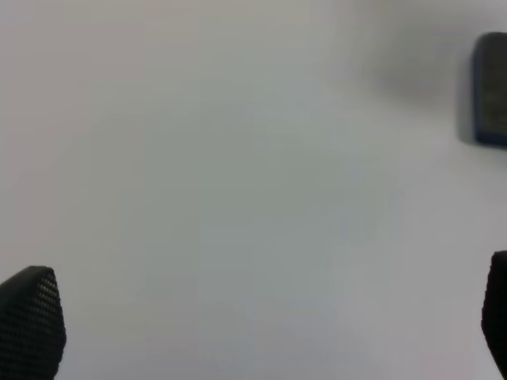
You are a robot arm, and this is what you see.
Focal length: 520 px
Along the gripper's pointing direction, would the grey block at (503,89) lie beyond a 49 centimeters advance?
no
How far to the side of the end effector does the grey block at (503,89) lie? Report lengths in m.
right: 0.205 meters
